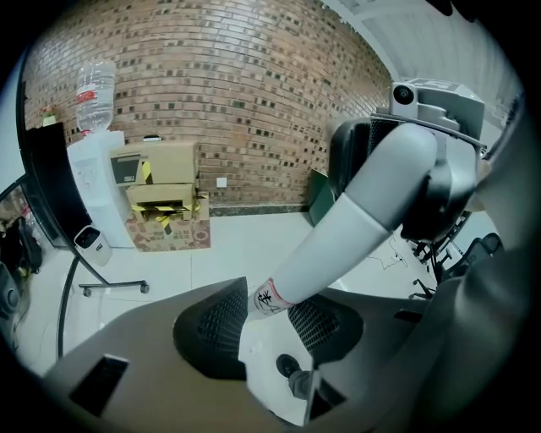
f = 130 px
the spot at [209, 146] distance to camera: 0.915 meters
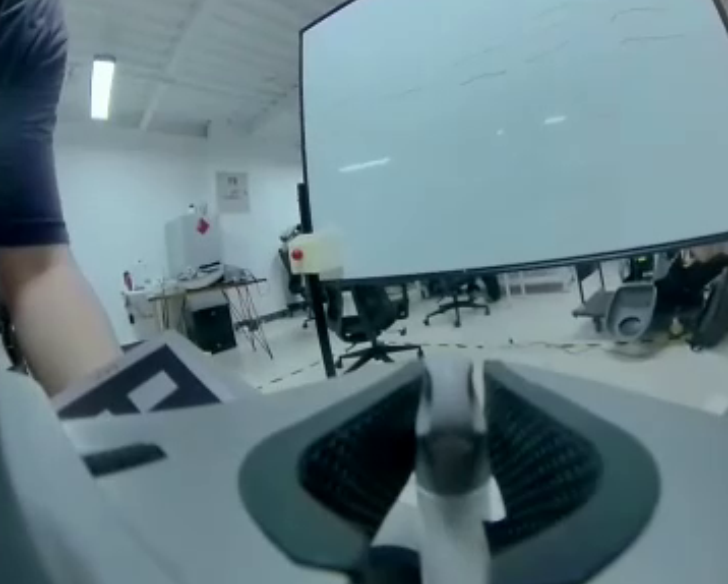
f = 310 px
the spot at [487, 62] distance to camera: 0.523 meters
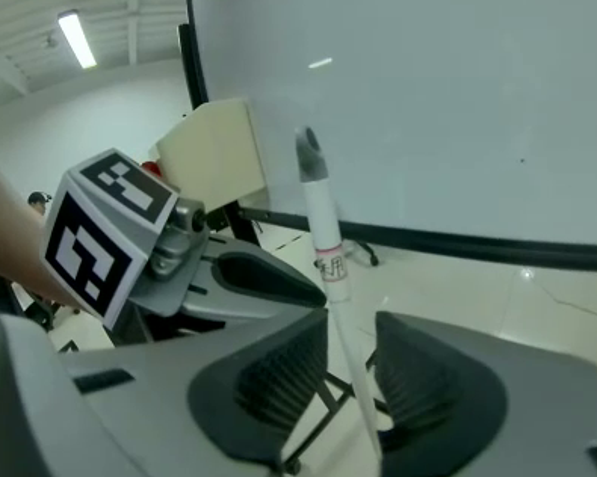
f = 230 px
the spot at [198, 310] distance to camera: 0.130 meters
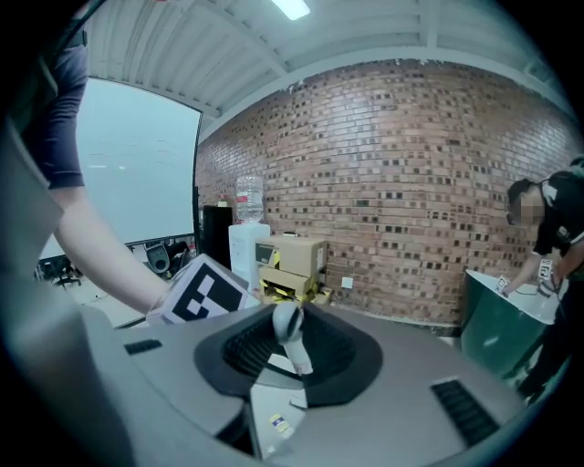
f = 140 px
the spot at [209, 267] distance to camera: 0.117 meters
